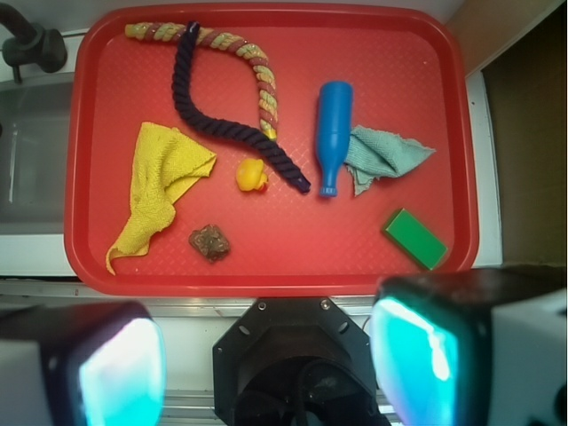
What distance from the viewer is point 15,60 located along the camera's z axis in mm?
275

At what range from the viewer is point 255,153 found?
0.297m

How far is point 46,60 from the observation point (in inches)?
11.39

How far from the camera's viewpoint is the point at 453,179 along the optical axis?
299mm

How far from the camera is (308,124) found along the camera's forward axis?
0.301m

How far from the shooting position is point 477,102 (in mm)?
313

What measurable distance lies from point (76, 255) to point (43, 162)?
116 millimetres

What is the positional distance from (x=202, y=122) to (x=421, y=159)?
0.714 feet

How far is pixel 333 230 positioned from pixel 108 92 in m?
0.278

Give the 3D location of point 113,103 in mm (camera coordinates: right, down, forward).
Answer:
(-167, -121, 302)

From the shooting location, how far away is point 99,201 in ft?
0.966

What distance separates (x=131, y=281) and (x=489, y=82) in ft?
1.440

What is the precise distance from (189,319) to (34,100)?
11.81 inches

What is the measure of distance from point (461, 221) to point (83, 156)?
1.290 feet

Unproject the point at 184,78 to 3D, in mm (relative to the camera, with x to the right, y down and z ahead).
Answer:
(-87, -141, 293)

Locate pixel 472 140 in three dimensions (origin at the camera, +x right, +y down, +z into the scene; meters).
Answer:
(0.212, -0.080, 0.293)

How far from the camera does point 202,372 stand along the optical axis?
0.287 meters

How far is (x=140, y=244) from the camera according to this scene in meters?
0.283
